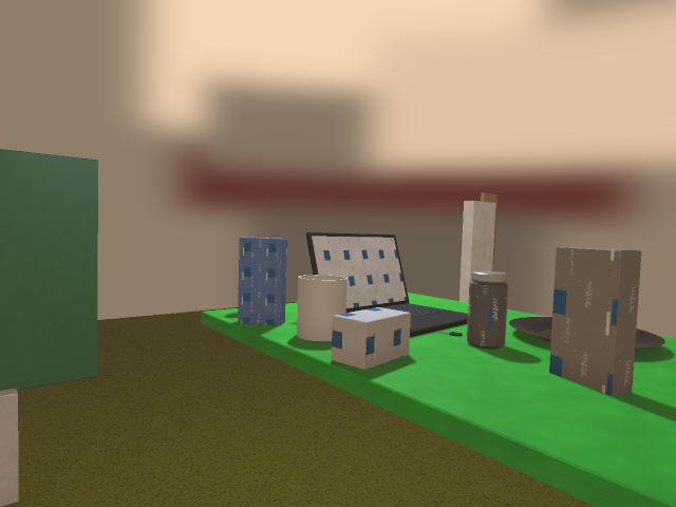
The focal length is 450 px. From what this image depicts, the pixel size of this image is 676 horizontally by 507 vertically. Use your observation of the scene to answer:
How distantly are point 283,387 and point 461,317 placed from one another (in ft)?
6.85

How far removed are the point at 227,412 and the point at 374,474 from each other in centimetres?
95.1

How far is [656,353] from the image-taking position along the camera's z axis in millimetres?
780

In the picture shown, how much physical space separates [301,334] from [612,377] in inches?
18.72

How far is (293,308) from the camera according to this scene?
1.09 meters

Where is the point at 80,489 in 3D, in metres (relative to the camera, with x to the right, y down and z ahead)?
(-0.975, 0.895, 1.691)

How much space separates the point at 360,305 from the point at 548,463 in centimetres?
65.2

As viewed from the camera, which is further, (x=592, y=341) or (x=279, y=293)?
(x=279, y=293)

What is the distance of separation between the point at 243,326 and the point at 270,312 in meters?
0.06

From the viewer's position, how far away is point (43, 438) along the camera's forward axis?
207.4cm

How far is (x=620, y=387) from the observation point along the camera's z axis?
22.23 inches

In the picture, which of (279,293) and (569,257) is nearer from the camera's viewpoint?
(569,257)

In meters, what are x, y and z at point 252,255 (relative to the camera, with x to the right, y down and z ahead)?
(-0.172, 0.003, 0.901)

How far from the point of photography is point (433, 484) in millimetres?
1805

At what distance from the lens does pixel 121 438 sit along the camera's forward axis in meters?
2.10

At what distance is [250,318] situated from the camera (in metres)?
0.91

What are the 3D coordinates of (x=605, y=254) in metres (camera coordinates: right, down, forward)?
(0.341, 0.001, 0.568)

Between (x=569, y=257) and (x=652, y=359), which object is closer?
(x=569, y=257)

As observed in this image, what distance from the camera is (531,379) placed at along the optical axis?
61.4cm

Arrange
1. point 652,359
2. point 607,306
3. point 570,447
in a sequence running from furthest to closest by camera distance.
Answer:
point 652,359
point 607,306
point 570,447

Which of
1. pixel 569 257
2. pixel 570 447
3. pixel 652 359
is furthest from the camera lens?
pixel 652 359

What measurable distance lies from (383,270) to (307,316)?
0.38 meters

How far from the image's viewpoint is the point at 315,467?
6.244 ft
